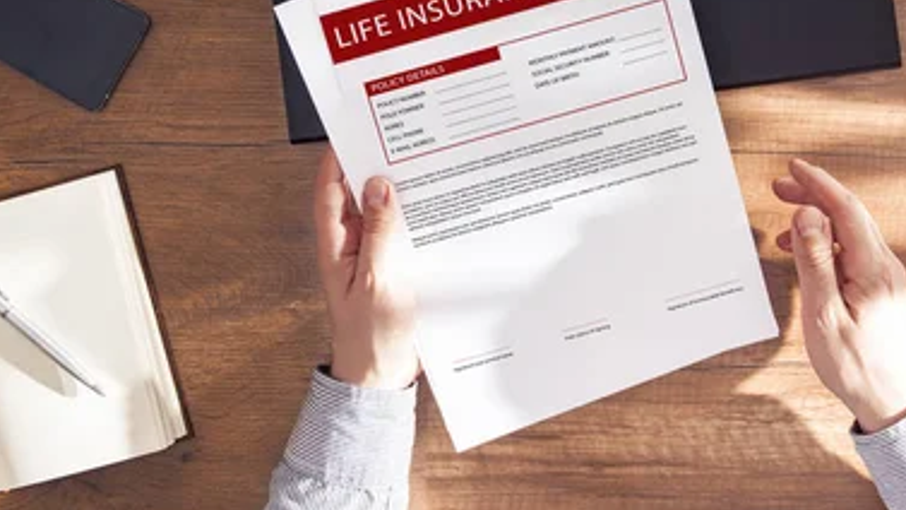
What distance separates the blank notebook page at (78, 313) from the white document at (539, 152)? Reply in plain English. The direct distance between the blank notebook page at (78, 313) and the white document at (539, 152) works out to 31.4 centimeters.
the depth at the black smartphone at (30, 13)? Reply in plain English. From where the picture was taken, the black smartphone at (30, 13) is about 118.3 centimeters away.
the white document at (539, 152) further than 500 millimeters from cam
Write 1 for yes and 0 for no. 1
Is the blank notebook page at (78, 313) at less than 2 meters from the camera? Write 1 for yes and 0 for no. 1
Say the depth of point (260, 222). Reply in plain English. In camera coordinates, point (260, 222) has a depth of 118.7 centimeters.
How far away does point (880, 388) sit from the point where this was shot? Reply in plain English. From where the picture was taken, point (880, 388) is about 114.0 centimeters away.
